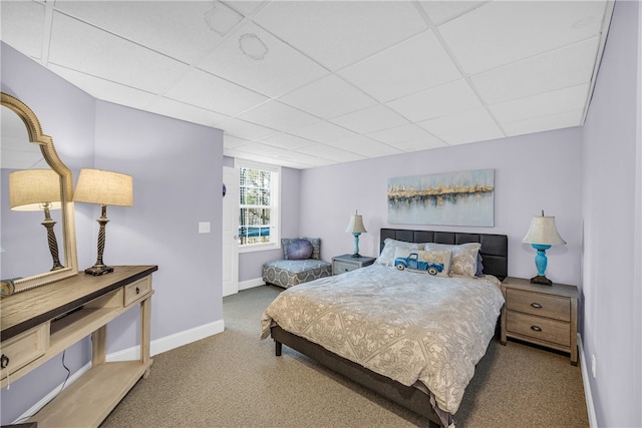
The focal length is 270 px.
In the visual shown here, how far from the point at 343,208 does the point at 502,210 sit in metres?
2.52

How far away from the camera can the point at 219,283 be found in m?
3.25

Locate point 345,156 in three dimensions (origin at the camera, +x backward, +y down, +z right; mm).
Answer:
(-4590, -970, 417)

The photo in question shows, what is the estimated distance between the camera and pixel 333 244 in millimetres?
5297

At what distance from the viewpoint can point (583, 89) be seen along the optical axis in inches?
83.0

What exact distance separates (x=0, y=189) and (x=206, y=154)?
1757 mm

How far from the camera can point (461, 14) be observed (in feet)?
4.49

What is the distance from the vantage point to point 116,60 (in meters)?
1.80

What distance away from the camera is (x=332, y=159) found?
4.84 metres

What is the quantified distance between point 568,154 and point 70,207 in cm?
476

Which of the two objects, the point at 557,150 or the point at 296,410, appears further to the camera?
the point at 557,150

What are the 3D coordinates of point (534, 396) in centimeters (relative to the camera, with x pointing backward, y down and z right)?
(-211, 142, 166)

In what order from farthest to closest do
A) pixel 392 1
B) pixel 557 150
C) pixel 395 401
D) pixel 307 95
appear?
1. pixel 557 150
2. pixel 307 95
3. pixel 395 401
4. pixel 392 1

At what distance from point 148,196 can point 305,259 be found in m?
3.23

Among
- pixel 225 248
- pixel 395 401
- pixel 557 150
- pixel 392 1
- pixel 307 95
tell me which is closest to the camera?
pixel 392 1

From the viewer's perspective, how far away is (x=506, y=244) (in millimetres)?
3332

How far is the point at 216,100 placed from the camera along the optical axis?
2404 mm

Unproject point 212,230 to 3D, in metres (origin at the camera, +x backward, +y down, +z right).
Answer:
(-3.19, 0.19, -1.28)

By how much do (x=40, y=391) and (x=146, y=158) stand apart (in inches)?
77.4

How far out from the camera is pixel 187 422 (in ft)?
6.05

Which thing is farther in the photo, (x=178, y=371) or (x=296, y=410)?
(x=178, y=371)

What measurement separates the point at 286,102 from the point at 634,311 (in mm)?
2442
